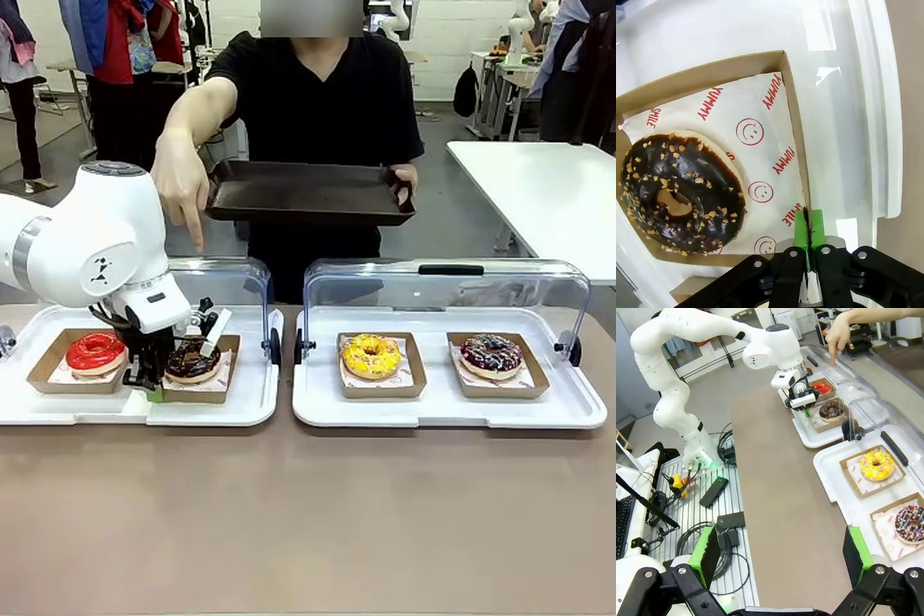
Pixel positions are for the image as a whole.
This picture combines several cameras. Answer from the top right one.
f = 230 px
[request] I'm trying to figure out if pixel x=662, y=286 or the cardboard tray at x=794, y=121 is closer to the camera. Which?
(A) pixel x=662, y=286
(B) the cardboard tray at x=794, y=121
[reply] (B) the cardboard tray at x=794, y=121
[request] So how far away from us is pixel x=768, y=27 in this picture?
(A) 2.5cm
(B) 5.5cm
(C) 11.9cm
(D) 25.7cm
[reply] (C) 11.9cm
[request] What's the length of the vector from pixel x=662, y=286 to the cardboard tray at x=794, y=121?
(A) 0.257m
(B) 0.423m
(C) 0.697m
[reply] (A) 0.257m
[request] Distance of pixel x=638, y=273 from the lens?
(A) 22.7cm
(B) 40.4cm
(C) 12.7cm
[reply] (A) 22.7cm
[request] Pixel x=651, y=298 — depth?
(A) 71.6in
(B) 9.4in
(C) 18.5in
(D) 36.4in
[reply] (B) 9.4in
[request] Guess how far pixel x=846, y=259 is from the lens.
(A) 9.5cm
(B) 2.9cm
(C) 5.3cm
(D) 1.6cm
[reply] (A) 9.5cm
